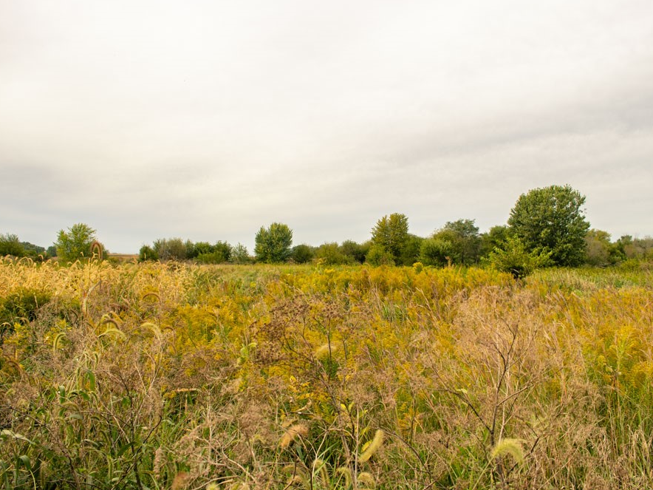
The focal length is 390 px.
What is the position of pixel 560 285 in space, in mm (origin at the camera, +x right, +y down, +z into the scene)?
(5690, 995, 9300)

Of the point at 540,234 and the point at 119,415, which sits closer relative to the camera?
the point at 119,415

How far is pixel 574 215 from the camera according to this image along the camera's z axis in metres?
28.1

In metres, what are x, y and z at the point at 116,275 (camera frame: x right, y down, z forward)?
(-3.77, 0.55, 7.18)

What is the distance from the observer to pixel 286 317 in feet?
7.23

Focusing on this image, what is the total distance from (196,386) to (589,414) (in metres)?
2.46

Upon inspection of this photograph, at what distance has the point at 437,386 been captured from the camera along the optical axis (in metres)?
2.34

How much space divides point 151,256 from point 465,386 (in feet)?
101

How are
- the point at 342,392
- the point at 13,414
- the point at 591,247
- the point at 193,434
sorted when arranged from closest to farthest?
the point at 193,434, the point at 342,392, the point at 13,414, the point at 591,247

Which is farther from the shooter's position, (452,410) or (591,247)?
(591,247)

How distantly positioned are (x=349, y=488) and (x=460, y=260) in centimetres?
3461

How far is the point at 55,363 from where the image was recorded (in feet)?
7.56

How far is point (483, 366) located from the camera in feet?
10.2

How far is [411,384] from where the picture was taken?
181cm

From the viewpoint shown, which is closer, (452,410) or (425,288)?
(452,410)

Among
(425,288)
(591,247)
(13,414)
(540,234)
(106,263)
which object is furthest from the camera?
(591,247)

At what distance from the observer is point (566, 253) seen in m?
26.9

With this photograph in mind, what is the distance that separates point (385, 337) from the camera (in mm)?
3452

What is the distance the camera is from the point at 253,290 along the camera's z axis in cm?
807

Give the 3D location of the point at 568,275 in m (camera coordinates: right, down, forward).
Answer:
(7.84, 0.99, 12.38)

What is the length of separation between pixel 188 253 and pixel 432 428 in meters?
40.7

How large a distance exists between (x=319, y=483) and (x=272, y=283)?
5.72 metres

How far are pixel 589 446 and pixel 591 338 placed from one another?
4.17 ft
